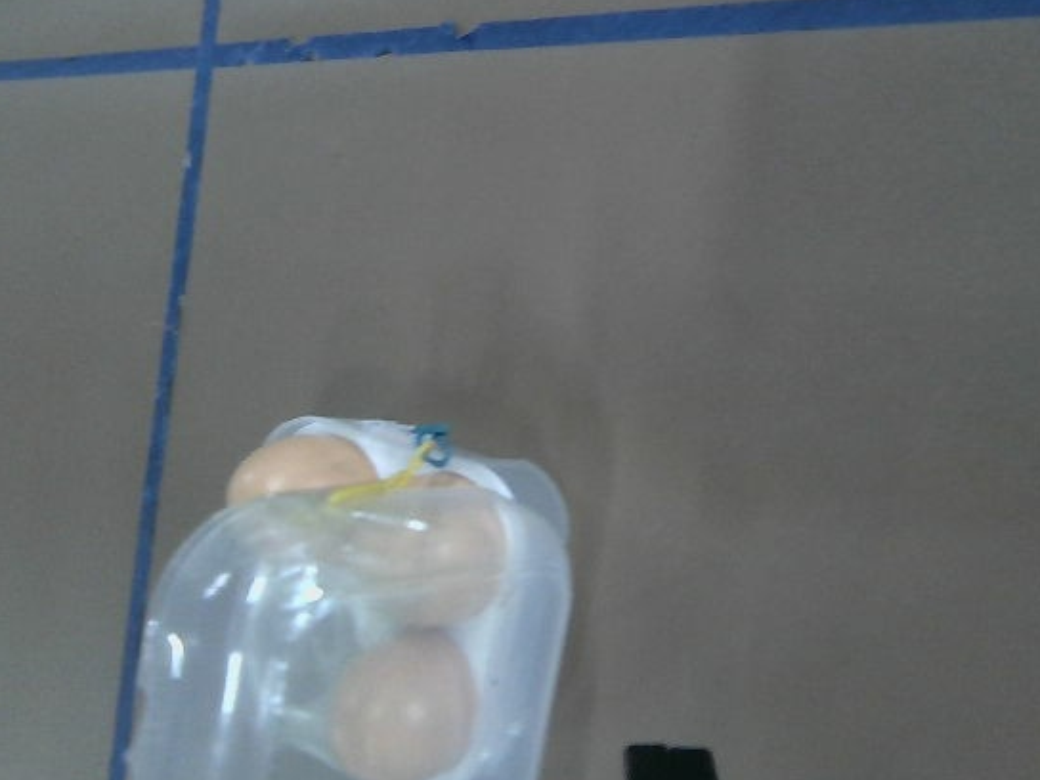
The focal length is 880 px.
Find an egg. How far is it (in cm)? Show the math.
Pixel: (402, 721)
Endpoints: (331, 707), (476, 707)
Apparent size = 476 - 331 = 145 px
True size ~ 3.8 cm
Distance = focal length * true size / apparent size = 880 * 3.8 / 145 = 23.1 cm
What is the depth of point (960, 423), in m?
0.236
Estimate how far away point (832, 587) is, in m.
0.247
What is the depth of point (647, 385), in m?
0.276
